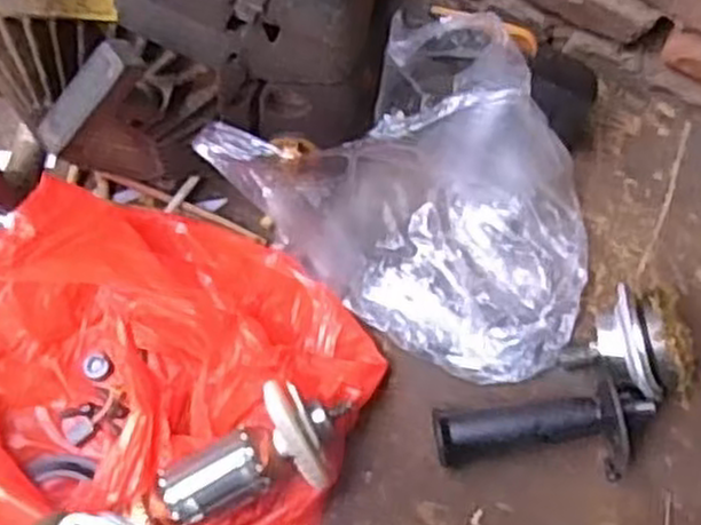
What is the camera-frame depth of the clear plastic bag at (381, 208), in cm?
51.9
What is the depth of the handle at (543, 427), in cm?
51.3
